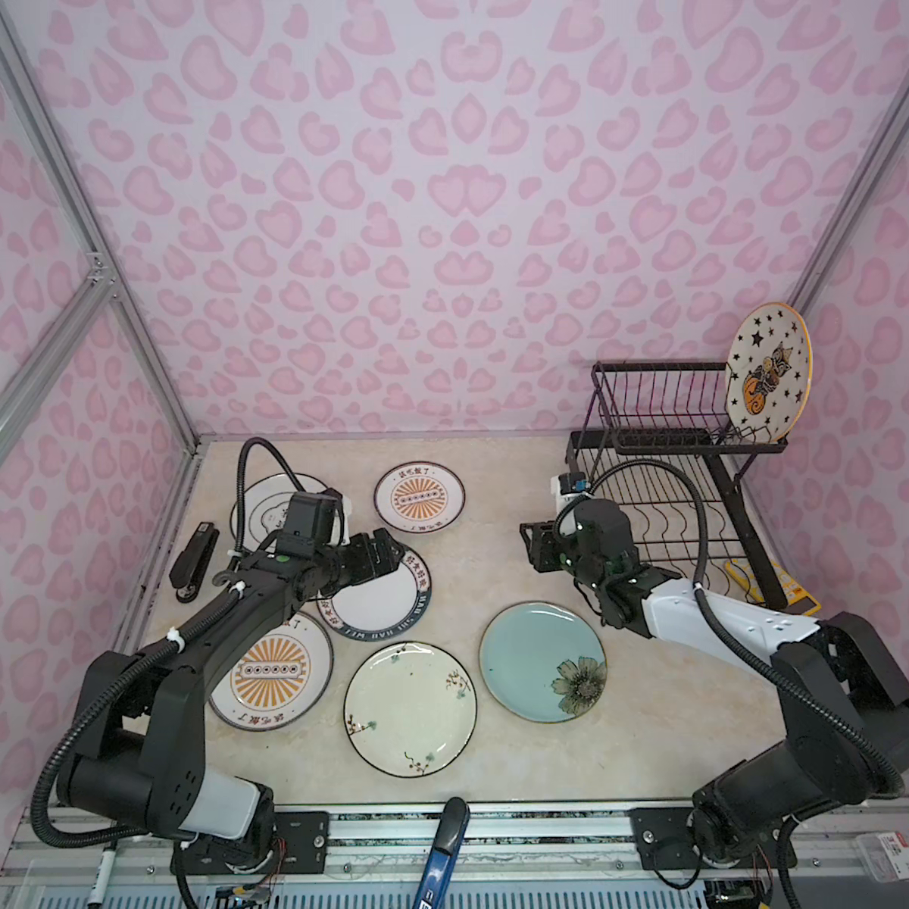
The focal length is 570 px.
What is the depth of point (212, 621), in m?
0.533
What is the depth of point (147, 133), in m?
0.816
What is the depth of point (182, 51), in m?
0.748
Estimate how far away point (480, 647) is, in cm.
90.5
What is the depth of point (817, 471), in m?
1.015
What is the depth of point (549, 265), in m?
0.985
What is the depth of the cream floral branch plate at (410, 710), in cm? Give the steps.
Physical span ≈ 19.6 cm
Edge pixels: (410, 641), (410, 779)
Span in pixels = 779 - 641 = 138 px
Depth = focal length × physical span / span in pixels = 570 × 19.6 / 138 = 81.0 cm
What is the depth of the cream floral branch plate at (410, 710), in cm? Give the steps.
Physical span ≈ 20.3 cm
Edge pixels: (342, 710), (478, 710)
Span in pixels = 478 - 342 = 136 px
Depth = focal length × physical span / span in pixels = 570 × 20.3 / 136 = 85.1 cm
